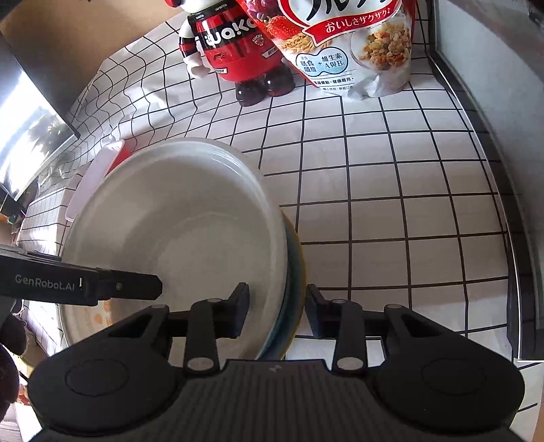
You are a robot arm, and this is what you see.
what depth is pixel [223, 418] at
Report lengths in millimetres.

39

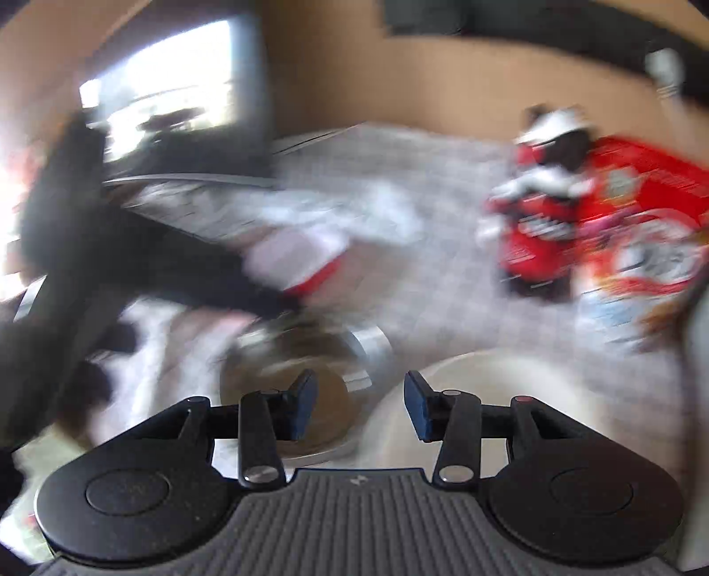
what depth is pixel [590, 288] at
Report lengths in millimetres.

317

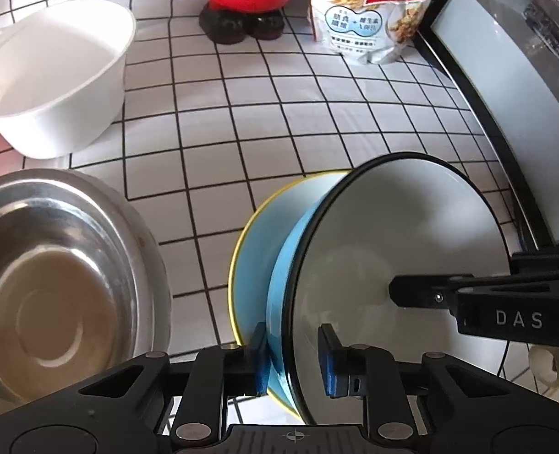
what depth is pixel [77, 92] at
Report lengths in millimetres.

178

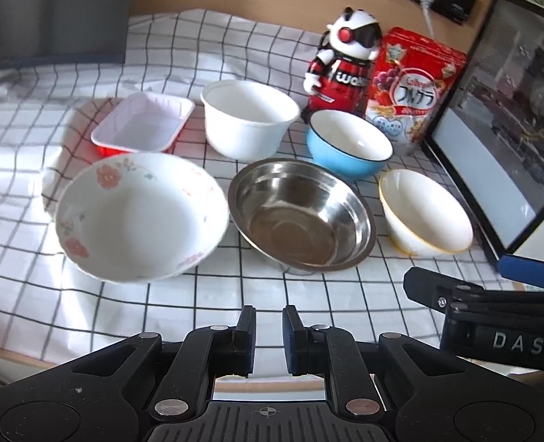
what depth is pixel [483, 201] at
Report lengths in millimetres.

502

